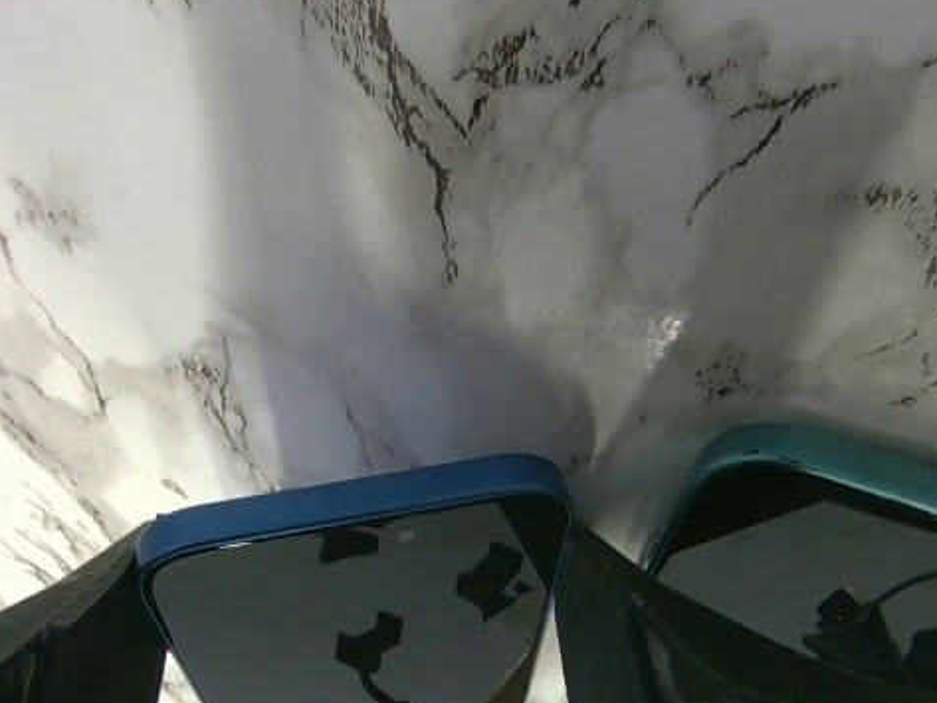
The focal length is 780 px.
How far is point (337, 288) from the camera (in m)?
0.129
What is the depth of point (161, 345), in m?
0.160
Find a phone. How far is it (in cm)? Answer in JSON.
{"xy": [343, 620], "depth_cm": 13.2}
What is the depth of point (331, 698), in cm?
15.1
